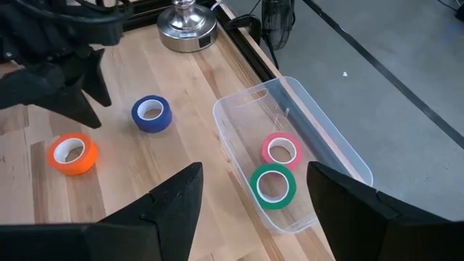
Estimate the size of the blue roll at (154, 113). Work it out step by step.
Physical span ≈ 6.3 cm
Opposite edges: (132, 113), (171, 113)
Span in the image = 171 - 132 = 39 px
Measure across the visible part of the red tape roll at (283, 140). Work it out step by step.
Physical span ≈ 6.0 cm
Opposite edges: (263, 144), (302, 155)
Span in the image = sqrt((302 - 263)^2 + (155 - 144)^2) = 41 px
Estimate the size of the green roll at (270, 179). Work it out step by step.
Physical span ≈ 6.1 cm
Opposite edges: (263, 164), (284, 206)
Span in the image = sqrt((284 - 263)^2 + (206 - 164)^2) = 47 px
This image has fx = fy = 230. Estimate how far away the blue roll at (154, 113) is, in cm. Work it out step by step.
Depth = focal length * physical span / span in the image = 230 * 6.3 / 39 = 37.2 cm
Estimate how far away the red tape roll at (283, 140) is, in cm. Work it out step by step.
Depth = focal length * physical span / span in the image = 230 * 6.0 / 41 = 33.7 cm
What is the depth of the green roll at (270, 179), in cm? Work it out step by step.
Depth = focal length * physical span / span in the image = 230 * 6.1 / 47 = 29.9 cm
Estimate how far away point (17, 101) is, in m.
0.204
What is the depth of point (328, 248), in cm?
30.9
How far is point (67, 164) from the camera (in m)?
0.334
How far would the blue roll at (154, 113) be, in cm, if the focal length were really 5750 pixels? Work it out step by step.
Depth = focal length * physical span / span in the image = 5750 * 6.3 / 39 = 928.8 cm
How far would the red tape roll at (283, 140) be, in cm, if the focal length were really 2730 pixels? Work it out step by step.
Depth = focal length * physical span / span in the image = 2730 * 6.0 / 41 = 399.5 cm
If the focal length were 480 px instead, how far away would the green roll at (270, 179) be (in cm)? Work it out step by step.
Depth = focal length * physical span / span in the image = 480 * 6.1 / 47 = 62.3 cm
